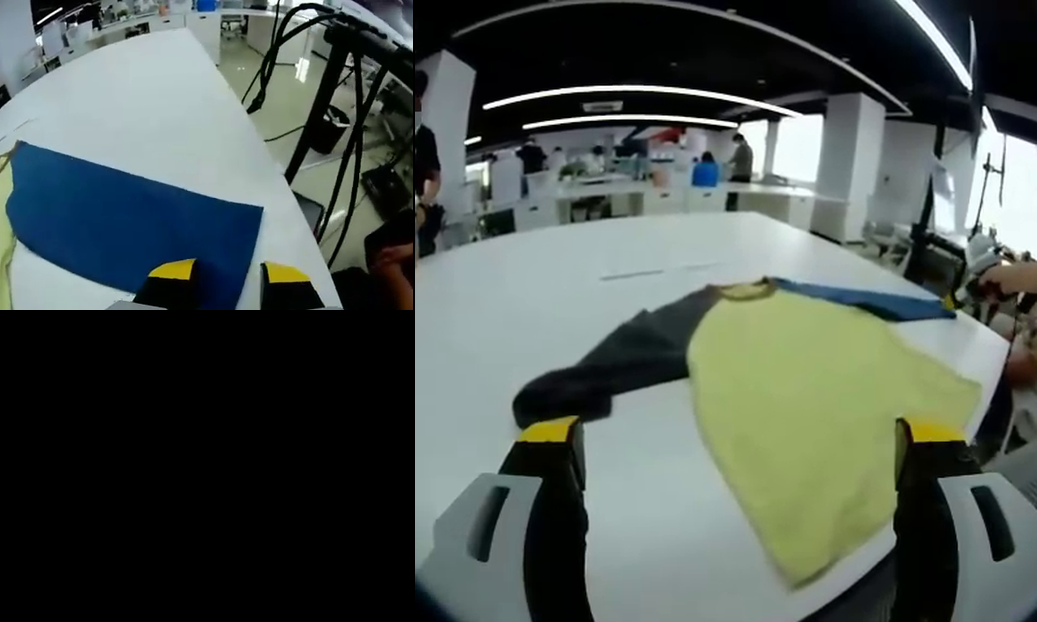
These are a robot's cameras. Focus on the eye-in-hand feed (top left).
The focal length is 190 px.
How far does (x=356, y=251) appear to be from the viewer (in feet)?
2.238

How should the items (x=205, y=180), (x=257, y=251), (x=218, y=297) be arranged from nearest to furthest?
(x=218, y=297), (x=257, y=251), (x=205, y=180)

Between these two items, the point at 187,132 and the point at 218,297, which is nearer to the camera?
the point at 218,297

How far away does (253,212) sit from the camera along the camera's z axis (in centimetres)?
14.3

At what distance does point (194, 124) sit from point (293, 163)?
1.186 feet

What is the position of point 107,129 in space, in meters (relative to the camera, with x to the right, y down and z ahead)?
(-0.138, -0.038, 0.237)

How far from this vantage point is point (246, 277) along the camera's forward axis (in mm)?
109

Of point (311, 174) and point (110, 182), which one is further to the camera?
point (311, 174)

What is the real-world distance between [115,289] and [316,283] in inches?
5.92

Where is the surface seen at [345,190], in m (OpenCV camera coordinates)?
(0.865, 0.204, 0.944)

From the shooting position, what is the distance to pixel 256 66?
2292 millimetres

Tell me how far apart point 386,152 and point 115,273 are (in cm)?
195.8

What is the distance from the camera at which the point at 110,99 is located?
0.299m

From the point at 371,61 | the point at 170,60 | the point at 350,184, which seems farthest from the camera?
the point at 371,61

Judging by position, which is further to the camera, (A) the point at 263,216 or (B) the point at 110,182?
(B) the point at 110,182

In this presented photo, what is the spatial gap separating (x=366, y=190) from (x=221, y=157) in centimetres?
129.1

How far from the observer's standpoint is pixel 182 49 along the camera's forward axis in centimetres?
47.3

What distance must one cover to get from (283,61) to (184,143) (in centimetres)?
271.6

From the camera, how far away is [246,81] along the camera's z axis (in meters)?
1.980

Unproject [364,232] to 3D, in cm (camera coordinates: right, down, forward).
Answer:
(90.6, 42.7, 73.9)

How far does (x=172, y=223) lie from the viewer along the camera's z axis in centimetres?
14.2

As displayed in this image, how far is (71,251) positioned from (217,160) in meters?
0.167

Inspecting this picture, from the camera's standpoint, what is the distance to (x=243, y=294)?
0.100 meters
